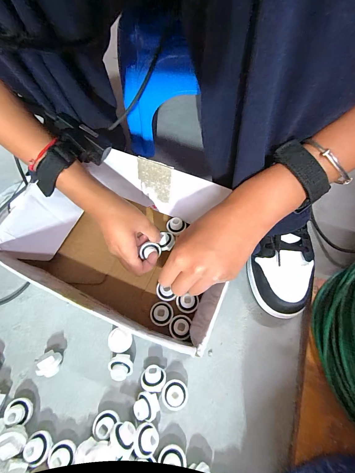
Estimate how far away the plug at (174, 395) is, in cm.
30.5
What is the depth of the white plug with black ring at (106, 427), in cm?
29.0
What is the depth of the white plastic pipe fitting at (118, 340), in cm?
33.2
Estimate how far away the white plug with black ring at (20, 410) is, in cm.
30.2
